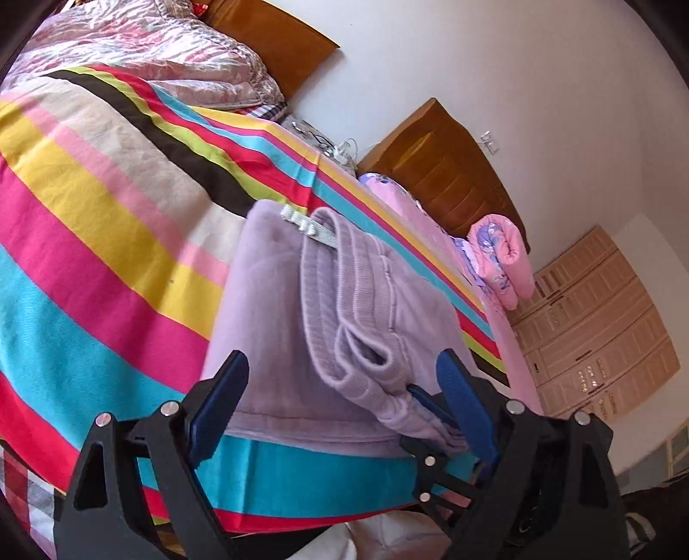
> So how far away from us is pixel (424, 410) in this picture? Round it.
Depth: 7 inches.
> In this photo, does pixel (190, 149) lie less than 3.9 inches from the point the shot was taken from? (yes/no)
no
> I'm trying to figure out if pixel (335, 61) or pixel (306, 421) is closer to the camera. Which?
Pixel (306, 421) is nearer the lens.
